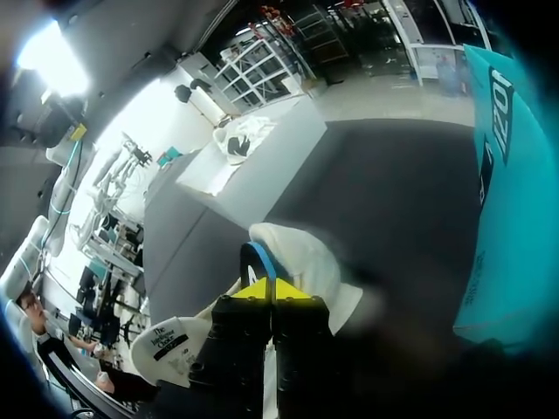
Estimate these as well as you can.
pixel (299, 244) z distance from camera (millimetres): 120
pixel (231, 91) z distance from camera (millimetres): 4203
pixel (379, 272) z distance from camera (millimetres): 163
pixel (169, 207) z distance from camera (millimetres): 816
